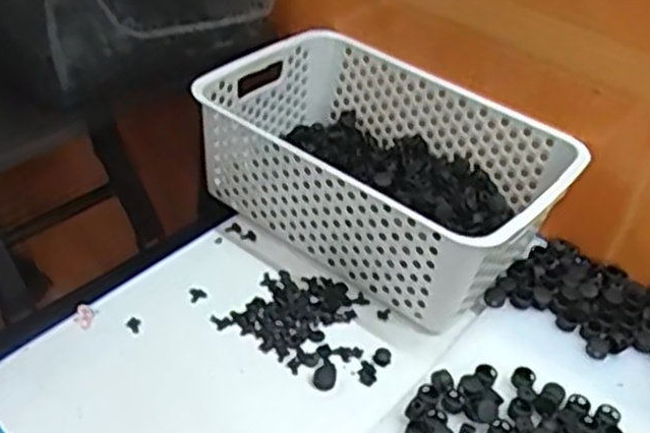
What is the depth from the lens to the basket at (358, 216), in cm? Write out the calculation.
Opposite edges: (214, 70), (521, 255)
Physical size across the view ≈ 32.7 cm
Size in pixels = √((521 - 214)² + (255 - 70)²) = 358 px
Focal length ≈ 800 px
Distance from the camera = focal length × physical size / size in pixels = 800 × 32.7 / 358 = 73.1 cm
